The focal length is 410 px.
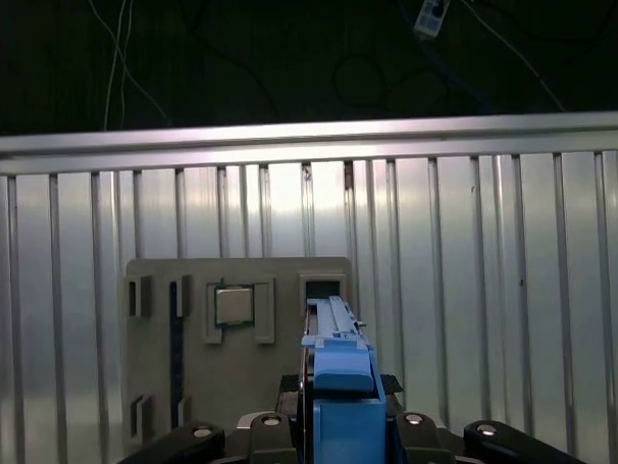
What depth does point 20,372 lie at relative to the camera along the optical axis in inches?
14.81

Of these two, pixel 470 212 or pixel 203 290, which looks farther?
pixel 470 212

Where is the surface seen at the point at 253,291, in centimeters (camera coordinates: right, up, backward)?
(-5.0, -5.3, -36.5)

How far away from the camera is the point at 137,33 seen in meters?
1.231

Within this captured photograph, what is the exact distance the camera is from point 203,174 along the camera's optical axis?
0.383 meters

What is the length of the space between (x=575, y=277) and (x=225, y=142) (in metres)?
0.358

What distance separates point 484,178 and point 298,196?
0.587 feet

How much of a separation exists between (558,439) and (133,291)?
417 millimetres

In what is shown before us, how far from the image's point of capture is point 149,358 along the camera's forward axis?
0.368 m

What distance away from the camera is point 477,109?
1227 mm

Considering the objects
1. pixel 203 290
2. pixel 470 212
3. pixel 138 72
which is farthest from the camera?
pixel 138 72

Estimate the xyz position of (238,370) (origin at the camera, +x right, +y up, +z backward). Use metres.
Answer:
(-0.065, -0.127, -0.367)

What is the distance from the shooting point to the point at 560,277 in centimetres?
38.3

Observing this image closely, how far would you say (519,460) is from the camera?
9.8 cm

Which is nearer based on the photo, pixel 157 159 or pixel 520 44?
pixel 157 159

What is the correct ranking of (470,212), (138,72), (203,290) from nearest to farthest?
(203,290) < (470,212) < (138,72)

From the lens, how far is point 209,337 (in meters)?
0.361

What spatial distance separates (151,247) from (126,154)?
0.299 ft

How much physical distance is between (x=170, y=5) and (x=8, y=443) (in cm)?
124.2

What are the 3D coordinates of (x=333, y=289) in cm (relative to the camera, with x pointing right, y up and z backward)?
(2.2, -4.9, -35.0)

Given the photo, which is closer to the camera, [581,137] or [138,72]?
[581,137]

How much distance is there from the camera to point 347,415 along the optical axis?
0.388 feet

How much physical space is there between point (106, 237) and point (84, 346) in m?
0.105
